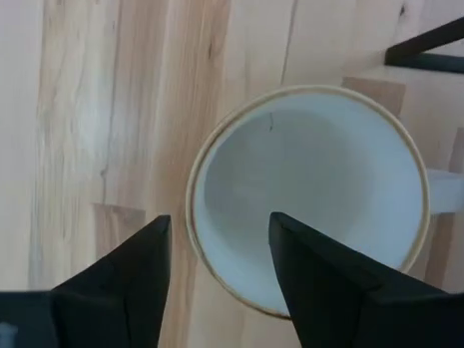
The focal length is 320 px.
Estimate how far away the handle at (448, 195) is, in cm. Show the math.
Physical size ≈ 3.1 cm
Edge pixels: (447, 172), (450, 212)
Size in pixels = √((450 - 447)² + (212 - 172)²) = 40 px
Distance = focal length · physical size / size in pixels = 320 · 3.1 / 40 = 24.8 cm
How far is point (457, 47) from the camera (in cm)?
22.7
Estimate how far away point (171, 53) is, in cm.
23.2
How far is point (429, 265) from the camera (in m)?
0.25
